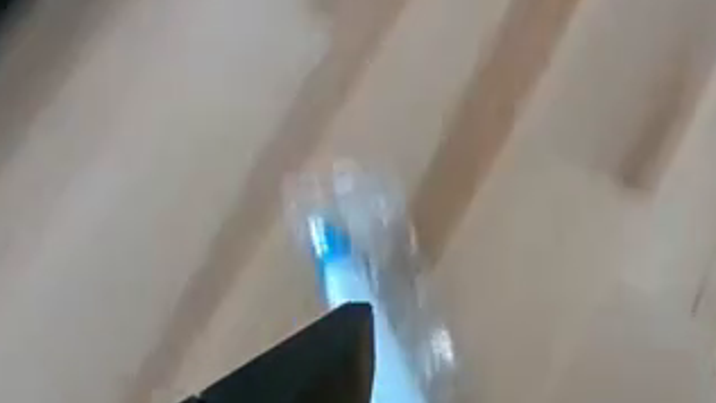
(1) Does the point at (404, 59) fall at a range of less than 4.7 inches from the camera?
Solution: No.
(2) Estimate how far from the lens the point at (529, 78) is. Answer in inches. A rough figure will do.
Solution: I'd estimate 8 inches.
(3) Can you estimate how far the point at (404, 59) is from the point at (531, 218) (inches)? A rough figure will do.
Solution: Somewhere around 2 inches.
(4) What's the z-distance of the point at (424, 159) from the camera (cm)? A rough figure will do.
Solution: Its depth is about 20 centimetres.
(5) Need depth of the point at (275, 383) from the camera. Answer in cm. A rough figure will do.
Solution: Depth: 8 centimetres.
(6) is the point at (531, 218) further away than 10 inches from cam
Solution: No.
